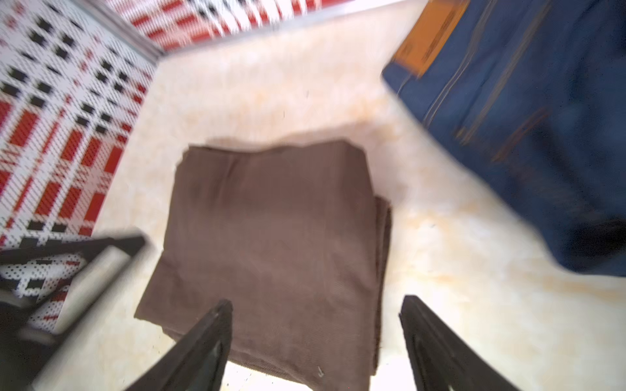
- the denim trousers located at <525, 101> distance from lens: 17 cm
- Distance (the spot at pixel <481, 302>, the spot at pixel <329, 315>): 14 cm
- depth to the spot at pixel <446, 152>: 25 cm
